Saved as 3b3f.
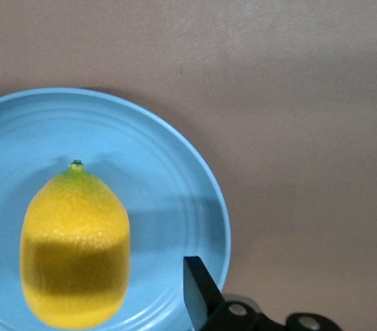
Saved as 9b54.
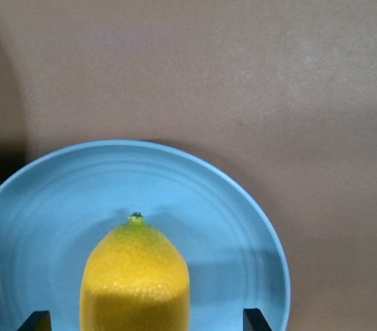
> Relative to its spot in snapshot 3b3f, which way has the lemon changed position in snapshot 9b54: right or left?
right
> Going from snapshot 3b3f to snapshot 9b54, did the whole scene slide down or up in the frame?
down
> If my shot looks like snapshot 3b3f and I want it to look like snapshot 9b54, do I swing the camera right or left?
left
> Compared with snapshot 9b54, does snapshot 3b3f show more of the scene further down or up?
down
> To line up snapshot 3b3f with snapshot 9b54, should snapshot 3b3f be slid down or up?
down
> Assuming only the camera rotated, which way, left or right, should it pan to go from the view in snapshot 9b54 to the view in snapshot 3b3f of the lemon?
right
